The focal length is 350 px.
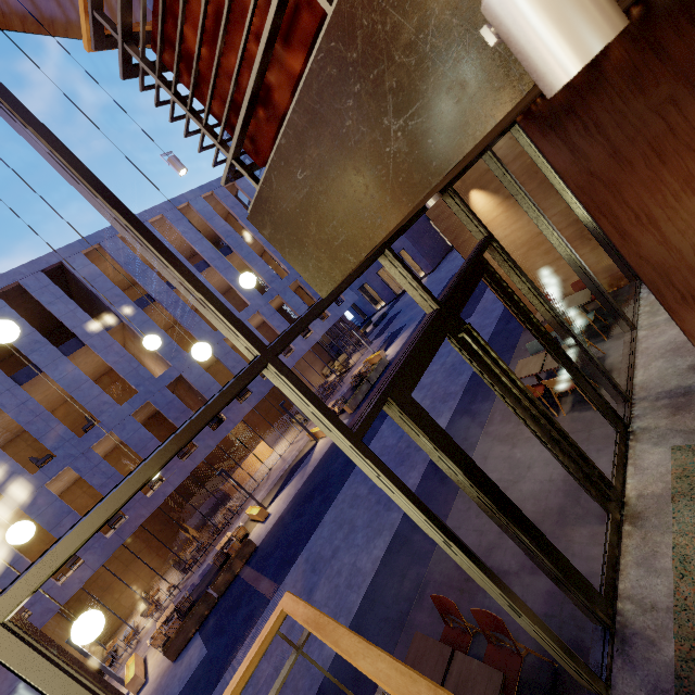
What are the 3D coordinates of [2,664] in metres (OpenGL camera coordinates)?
(-1.60, -1.47, -1.61)

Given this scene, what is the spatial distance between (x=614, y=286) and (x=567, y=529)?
6339 mm

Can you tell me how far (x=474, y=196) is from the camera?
885 cm

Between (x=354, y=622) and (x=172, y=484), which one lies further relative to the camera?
(x=172, y=484)

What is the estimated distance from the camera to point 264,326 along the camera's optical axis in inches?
1206

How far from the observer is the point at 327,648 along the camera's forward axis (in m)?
7.03

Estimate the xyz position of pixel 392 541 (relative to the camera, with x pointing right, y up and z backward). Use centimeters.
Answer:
(105, -451, -808)

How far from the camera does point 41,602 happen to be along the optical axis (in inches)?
521

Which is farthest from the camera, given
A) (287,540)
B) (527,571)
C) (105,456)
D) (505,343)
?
(105,456)

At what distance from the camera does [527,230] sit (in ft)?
28.5

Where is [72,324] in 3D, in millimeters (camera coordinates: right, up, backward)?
(-13257, 1124, -16734)

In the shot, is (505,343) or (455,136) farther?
(505,343)

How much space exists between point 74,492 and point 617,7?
87.8 ft

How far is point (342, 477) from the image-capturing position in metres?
12.9

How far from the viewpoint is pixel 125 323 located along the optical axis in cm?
1814

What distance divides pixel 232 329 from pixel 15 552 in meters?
17.8

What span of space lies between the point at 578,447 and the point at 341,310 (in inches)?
847

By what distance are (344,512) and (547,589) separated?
282 inches

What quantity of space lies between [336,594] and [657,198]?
936 centimetres

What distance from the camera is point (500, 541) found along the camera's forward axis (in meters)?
5.52

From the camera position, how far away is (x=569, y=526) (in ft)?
16.0

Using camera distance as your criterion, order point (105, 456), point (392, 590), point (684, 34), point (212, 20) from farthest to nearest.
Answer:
point (105, 456) > point (392, 590) > point (684, 34) > point (212, 20)

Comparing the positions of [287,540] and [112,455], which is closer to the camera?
[287,540]
